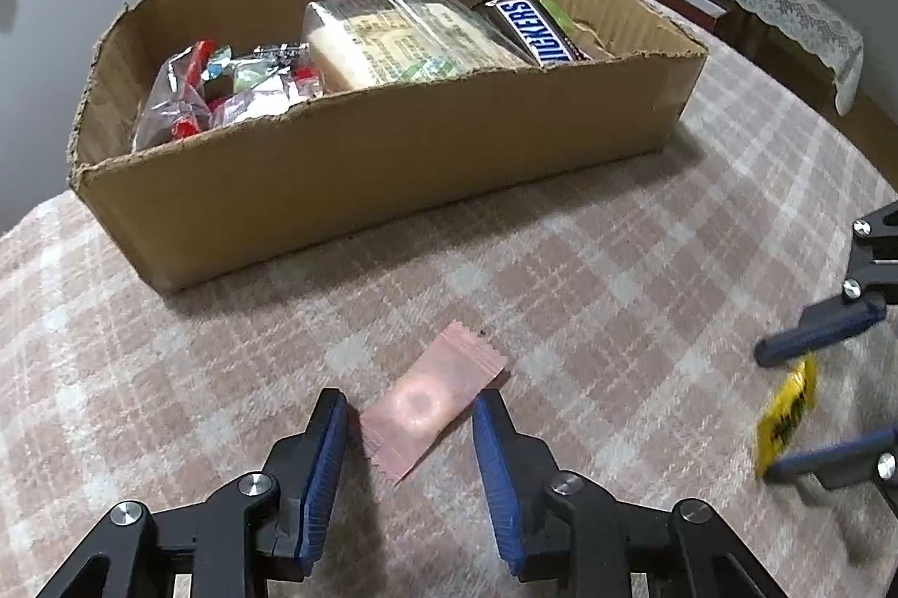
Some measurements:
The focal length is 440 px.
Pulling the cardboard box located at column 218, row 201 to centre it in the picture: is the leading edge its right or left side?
Right.
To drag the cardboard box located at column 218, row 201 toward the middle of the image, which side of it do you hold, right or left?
Right.
